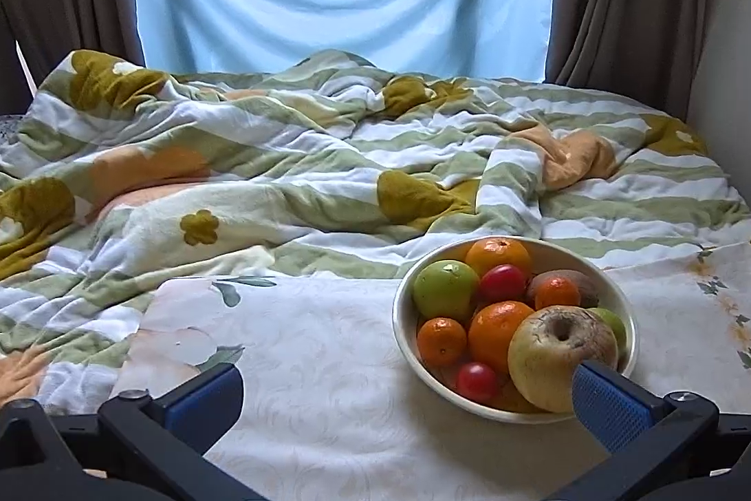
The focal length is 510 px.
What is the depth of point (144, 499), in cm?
5.9
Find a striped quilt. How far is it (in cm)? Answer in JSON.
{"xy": [12, 283], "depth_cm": 67.9}
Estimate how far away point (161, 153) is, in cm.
85.1
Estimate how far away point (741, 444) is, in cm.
8.1
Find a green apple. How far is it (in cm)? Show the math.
Position in the image: (443, 290)
Edges: (412, 287), (474, 292)
Span in the image = sqrt((474 - 412)^2 + (292 - 287)^2) = 62 px
Physical span: about 4.8 cm
Distance = focal length * physical span / span in the image = 510 * 4.8 / 62 = 39.5 cm
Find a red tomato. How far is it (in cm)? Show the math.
Position in the image: (477, 382)
Edges: (458, 372), (497, 392)
Span in the image = sqrt((497 - 458)^2 + (392 - 372)^2) = 44 px
Physical span: about 3.1 cm
Distance = focal length * physical span / span in the image = 510 * 3.1 / 44 = 35.9 cm
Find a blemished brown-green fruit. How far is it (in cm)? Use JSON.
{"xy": [546, 352], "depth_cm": 29.6}
